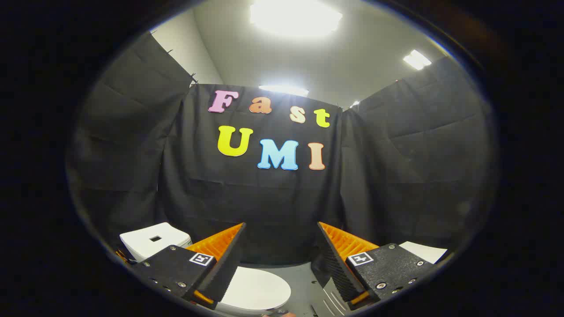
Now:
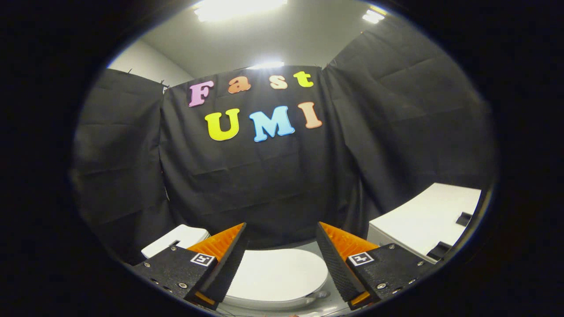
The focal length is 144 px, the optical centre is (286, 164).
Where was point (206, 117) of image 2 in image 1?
[220, 127]
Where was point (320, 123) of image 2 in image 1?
[322, 167]
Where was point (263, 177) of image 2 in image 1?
[253, 202]
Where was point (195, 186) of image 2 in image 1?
[187, 189]
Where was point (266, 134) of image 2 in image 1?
[270, 164]
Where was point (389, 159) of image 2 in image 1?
[375, 214]
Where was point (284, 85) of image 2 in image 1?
[302, 119]
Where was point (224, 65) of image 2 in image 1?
[254, 79]
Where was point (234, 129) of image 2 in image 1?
[242, 149]
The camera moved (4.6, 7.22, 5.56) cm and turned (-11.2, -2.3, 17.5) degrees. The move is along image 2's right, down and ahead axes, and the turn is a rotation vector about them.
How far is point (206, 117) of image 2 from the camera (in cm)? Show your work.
In image 1: (220, 127)
Lens distortion: too large to triangulate
Depth ≈ 114.4 cm
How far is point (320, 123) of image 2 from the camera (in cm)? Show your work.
In image 1: (322, 167)
Lens distortion: too large to triangulate
Depth ≈ 123.9 cm
